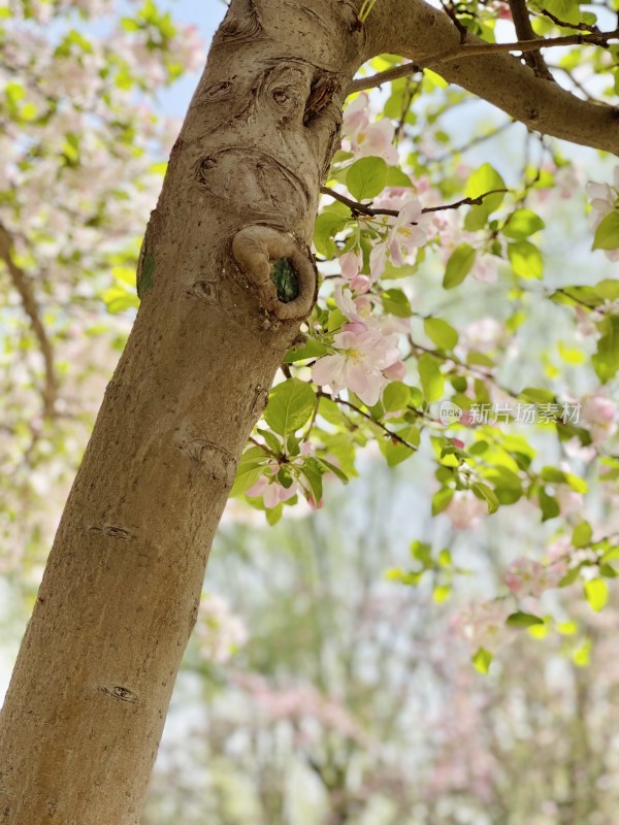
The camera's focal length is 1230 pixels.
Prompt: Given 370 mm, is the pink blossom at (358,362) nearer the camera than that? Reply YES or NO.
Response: NO.

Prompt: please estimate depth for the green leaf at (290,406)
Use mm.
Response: 675

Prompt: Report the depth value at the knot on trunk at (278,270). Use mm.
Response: 576

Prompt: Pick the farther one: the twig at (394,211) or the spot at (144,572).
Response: twig at (394,211)

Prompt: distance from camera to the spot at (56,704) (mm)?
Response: 512

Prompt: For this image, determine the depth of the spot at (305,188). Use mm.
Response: 599

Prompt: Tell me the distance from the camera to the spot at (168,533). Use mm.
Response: 537

